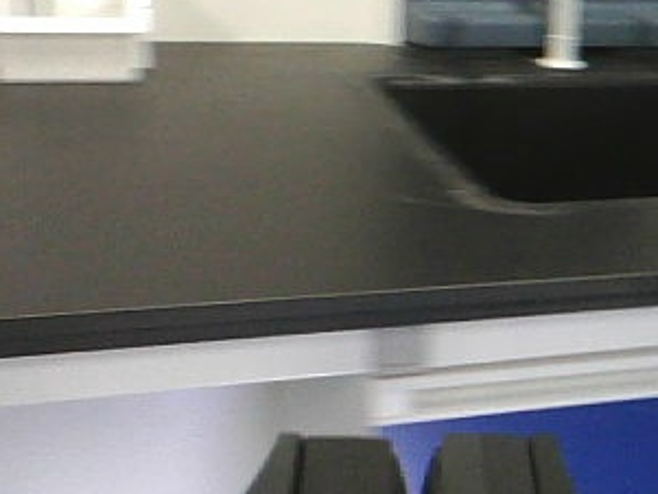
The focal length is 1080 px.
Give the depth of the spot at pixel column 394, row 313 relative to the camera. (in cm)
Estimated at 62.5 centimetres.

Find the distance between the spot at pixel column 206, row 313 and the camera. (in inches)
Maybe 23.8 inches.

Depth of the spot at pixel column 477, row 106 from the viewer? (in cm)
It's about 111.3 centimetres away.

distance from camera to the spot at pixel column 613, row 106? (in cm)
The depth is 114.5 centimetres.

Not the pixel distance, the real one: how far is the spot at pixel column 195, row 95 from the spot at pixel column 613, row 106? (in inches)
17.5 inches or so.

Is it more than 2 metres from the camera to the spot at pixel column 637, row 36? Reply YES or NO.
NO

